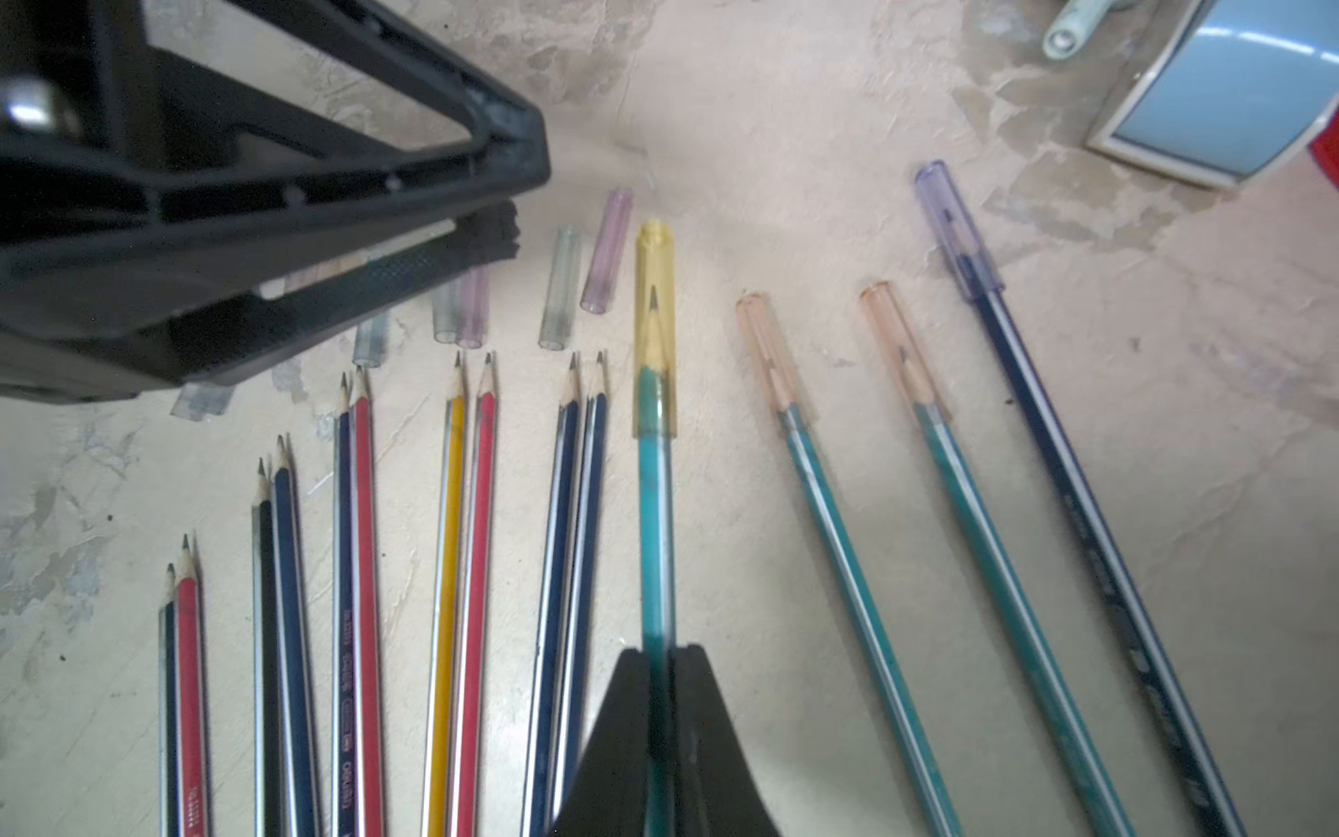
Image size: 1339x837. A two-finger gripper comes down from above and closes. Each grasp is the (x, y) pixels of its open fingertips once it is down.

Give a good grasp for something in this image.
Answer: [[912, 515], [1013, 482]]

